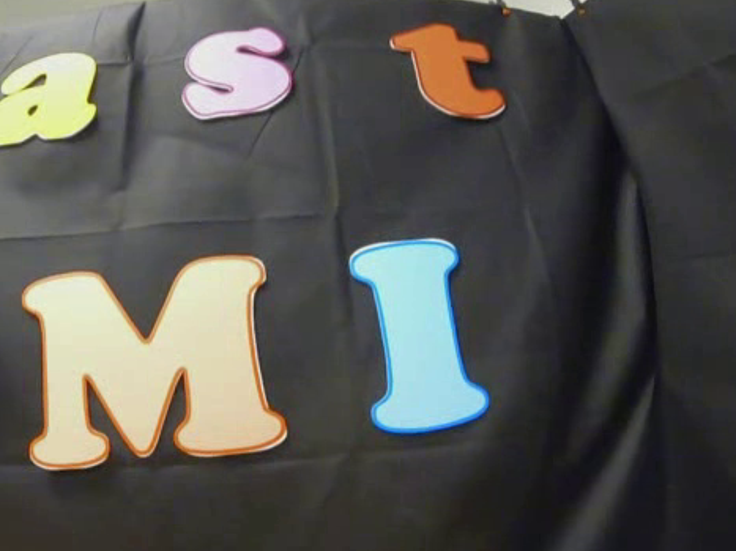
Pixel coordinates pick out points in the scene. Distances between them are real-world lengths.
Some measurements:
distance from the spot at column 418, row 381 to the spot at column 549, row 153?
554 mm
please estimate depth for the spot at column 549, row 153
888 mm
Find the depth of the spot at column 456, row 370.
690 mm
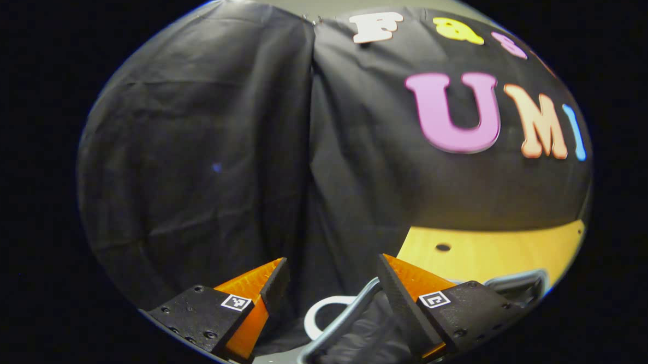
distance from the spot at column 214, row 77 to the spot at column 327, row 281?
1101 mm
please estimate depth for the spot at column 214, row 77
429 mm
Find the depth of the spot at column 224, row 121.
498 mm
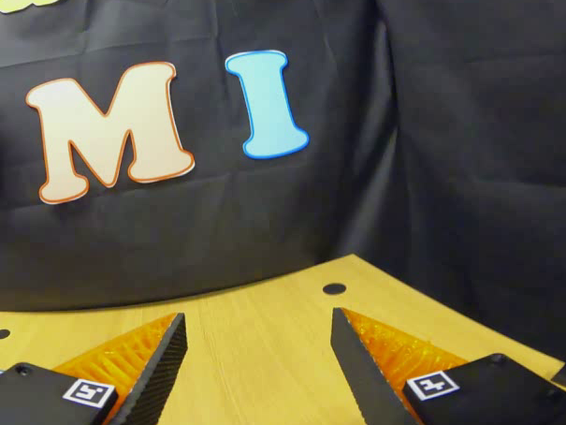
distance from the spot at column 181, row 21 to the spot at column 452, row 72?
783 mm
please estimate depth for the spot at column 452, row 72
702 mm
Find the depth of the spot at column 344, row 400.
359 mm
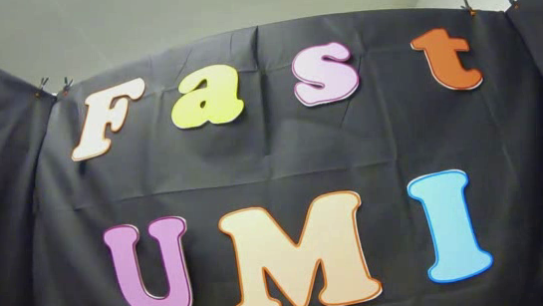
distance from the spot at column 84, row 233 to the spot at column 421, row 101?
1103 mm
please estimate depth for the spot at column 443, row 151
762 mm
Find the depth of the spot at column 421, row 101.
844 mm
